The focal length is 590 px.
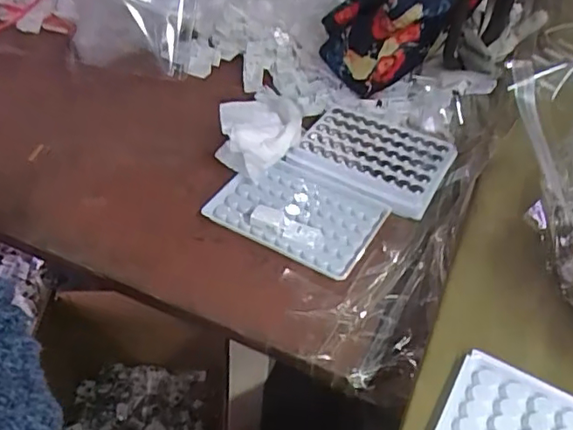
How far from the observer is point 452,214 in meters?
0.470

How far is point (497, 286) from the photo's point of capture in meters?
0.393

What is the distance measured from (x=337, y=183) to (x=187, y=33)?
261mm

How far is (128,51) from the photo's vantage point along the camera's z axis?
0.614 metres

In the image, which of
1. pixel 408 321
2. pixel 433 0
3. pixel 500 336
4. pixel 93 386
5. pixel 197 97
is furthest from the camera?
pixel 93 386

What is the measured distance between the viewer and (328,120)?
54.6cm

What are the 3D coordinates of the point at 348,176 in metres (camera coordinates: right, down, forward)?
(0.051, -0.032, 0.494)

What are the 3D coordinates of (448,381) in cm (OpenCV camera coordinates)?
(9.2, 9.4, 33.3)

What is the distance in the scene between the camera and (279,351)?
1.302 feet

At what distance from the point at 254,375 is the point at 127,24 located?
39.2cm

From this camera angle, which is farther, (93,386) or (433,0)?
(93,386)

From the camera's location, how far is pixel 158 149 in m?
0.523

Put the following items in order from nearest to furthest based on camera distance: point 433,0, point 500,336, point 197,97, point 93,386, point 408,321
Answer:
1. point 500,336
2. point 408,321
3. point 433,0
4. point 197,97
5. point 93,386

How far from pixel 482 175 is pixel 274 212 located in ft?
0.539

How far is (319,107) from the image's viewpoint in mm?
578

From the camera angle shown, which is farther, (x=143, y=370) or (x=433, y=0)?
(x=143, y=370)

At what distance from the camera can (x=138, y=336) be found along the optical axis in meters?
0.986

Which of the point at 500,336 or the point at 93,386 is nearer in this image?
the point at 500,336

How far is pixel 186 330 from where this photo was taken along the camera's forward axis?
3.044ft

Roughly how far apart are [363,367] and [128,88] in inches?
13.93

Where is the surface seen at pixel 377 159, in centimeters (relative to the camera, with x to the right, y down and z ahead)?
(7.8, -4.7, 50.4)

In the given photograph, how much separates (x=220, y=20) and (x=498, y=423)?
534mm
